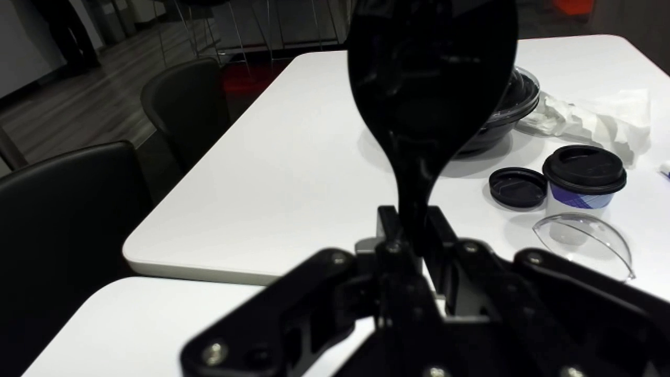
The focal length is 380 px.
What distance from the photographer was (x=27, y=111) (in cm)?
329.6

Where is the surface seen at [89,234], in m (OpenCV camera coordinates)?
(-0.490, 0.088, 0.758)

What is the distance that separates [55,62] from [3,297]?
163.74 inches

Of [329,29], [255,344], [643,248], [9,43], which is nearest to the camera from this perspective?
[255,344]

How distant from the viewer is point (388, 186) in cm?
61.0

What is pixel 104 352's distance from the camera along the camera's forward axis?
0.437 metres

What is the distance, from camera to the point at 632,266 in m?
0.432

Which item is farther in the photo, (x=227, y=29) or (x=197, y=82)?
(x=227, y=29)

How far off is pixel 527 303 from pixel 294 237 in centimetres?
46.4

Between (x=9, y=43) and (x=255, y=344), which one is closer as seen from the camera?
(x=255, y=344)

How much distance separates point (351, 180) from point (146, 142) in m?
2.306

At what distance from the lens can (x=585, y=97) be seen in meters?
0.761

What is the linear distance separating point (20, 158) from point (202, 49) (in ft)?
6.216

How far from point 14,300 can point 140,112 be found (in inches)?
102.65

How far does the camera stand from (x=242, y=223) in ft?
1.928

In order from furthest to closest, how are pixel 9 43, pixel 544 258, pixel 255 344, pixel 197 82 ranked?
pixel 9 43, pixel 197 82, pixel 544 258, pixel 255 344

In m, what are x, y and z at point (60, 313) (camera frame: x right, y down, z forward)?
(-0.530, 0.238, 0.737)

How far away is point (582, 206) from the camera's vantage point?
425mm

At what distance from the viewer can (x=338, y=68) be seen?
3.576ft

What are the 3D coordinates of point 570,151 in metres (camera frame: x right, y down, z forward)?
(0.269, -0.045, 0.444)

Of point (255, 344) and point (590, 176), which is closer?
point (255, 344)

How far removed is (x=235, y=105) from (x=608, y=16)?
8.008 feet

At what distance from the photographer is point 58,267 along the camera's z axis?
725 mm
